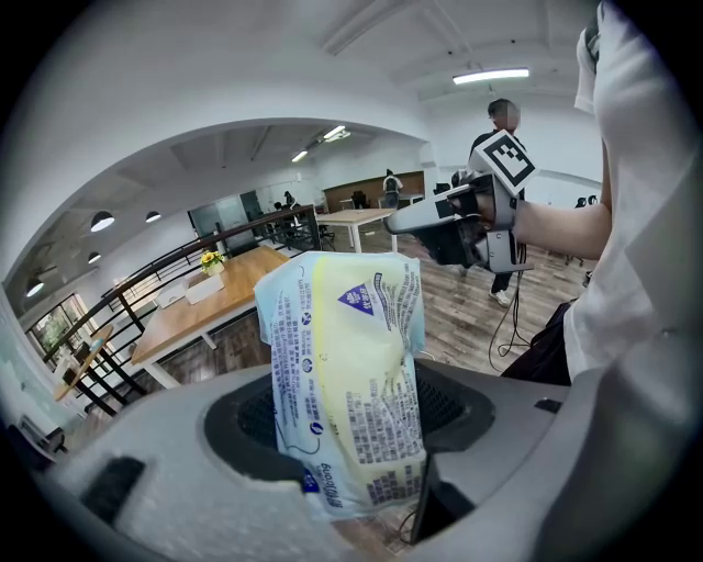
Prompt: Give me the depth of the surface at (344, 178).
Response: That's 582.5 cm.

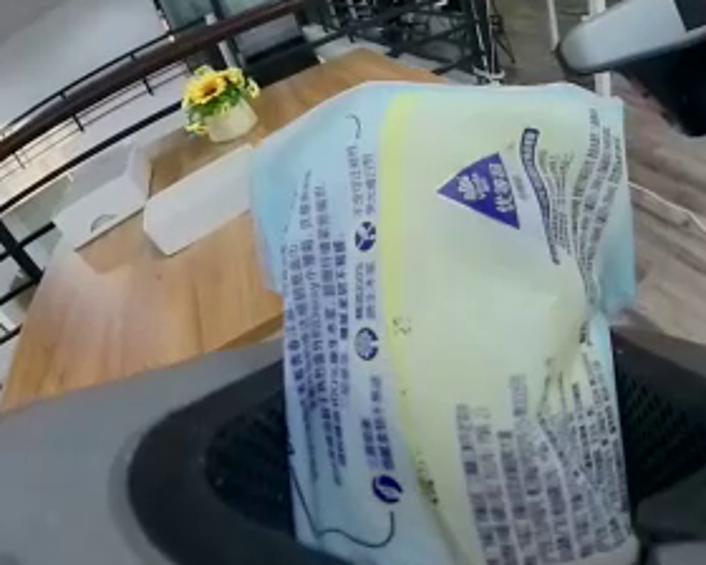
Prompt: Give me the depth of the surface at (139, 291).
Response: That's 61.6 cm.

